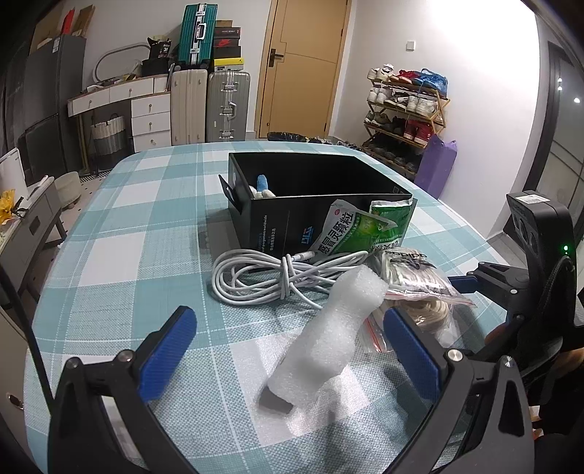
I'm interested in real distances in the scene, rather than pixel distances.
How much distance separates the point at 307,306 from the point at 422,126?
1.593 meters

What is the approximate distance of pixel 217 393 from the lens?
0.110 m

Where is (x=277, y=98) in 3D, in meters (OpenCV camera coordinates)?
(-0.142, -1.548, 2.056)

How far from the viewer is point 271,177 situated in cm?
26.8

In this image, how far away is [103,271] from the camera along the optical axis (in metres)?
0.161

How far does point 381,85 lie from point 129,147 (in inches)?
86.90

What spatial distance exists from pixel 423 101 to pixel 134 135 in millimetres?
2187

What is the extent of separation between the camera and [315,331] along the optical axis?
11.1 cm

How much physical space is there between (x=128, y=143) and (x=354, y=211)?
211.8 centimetres

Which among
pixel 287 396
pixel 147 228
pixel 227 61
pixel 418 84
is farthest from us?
pixel 227 61

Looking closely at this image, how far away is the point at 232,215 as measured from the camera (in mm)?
247

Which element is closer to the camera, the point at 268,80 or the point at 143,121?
the point at 143,121

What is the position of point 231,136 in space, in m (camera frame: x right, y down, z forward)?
(-0.505, -0.902, 1.707)

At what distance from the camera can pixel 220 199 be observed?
29.1 cm

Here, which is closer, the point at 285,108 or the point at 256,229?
the point at 256,229

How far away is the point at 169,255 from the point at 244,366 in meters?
0.130

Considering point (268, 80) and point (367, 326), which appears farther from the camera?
point (268, 80)

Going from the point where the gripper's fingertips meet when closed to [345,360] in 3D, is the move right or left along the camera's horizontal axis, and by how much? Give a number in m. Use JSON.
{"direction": "right", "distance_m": 0.029}

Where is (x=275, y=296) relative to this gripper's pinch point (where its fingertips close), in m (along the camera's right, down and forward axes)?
(-0.011, 0.006, 0.036)

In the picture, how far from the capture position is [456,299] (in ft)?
0.423

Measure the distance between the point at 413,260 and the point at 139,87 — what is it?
2.005 m

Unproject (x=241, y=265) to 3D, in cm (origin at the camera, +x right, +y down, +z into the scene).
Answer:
(-3.9, 1.9, 17.6)

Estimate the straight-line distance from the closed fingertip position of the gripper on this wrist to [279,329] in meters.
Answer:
0.040

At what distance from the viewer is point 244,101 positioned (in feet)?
5.083

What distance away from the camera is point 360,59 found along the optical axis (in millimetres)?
1745

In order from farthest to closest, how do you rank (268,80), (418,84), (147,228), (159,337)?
(268,80) → (418,84) → (147,228) → (159,337)

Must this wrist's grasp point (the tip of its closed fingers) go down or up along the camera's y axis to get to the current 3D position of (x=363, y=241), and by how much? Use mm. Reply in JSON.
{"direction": "up", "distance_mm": 35}
